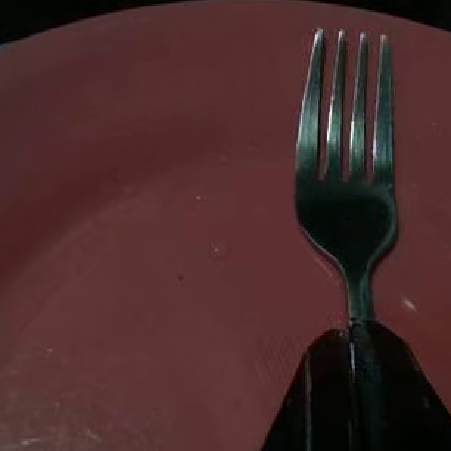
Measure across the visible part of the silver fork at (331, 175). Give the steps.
True size: about 2.2 cm
Endpoints: (295, 175), (392, 175)
Size in pixels = 392 - 295 = 97 px
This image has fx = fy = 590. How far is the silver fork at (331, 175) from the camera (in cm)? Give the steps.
Depth = focal length * true size / size in pixels = 590 * 2.2 / 97 = 13.4 cm
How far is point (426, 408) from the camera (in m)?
0.079
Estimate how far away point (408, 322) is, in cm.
12.9
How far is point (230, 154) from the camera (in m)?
0.137
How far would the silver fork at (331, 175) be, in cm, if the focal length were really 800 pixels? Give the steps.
Depth = focal length * true size / size in pixels = 800 * 2.2 / 97 = 18.1 cm
